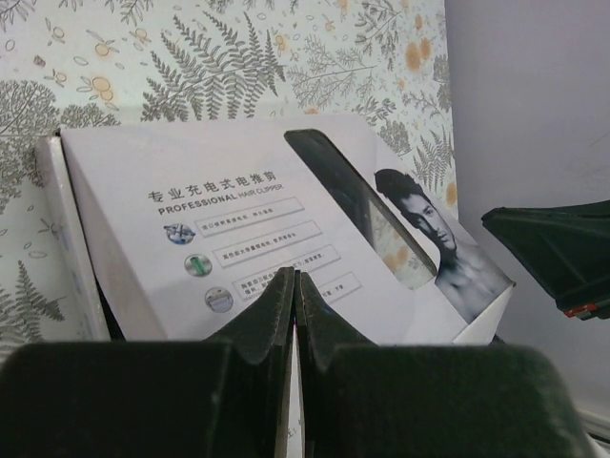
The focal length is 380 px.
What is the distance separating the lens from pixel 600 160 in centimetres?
54.5

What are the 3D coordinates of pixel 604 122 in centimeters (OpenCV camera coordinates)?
(44.0, -15.7, 52.9)

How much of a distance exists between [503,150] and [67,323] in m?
0.66

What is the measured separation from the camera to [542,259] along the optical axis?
10.81 inches

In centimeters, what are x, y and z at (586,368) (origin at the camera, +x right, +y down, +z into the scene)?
(50.5, 23.8, 64.6)

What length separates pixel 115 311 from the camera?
19.8cm

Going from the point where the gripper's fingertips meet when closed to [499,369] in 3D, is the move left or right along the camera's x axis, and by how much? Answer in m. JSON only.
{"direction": "right", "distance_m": 0.019}

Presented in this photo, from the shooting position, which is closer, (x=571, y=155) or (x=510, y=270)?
(x=571, y=155)

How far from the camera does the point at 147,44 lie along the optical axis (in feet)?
0.92

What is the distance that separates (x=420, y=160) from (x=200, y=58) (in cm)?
37.3

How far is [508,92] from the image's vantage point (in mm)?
596

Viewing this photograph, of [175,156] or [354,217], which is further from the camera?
[354,217]

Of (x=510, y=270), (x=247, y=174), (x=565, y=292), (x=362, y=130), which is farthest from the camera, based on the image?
(x=510, y=270)

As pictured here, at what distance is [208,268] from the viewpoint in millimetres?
184

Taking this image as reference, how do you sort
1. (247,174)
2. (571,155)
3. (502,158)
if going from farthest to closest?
(502,158), (571,155), (247,174)

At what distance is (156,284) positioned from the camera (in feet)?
0.55

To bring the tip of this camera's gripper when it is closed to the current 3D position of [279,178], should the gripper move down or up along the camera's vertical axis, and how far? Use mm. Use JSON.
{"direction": "up", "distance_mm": 54}

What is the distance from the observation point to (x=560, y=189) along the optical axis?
0.59 metres

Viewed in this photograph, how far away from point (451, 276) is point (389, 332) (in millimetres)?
85

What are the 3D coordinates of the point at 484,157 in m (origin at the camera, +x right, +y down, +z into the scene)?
(0.329, -0.131, 0.653)

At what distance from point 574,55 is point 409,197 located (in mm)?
438

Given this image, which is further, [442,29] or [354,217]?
[442,29]

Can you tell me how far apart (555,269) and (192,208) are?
0.862 ft

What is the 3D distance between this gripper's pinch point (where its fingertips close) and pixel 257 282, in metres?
0.05

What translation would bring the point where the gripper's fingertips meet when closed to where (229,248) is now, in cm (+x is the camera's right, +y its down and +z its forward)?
(-3.4, -1.0, 4.7)

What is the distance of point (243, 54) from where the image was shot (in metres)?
0.34

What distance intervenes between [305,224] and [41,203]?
0.573 ft
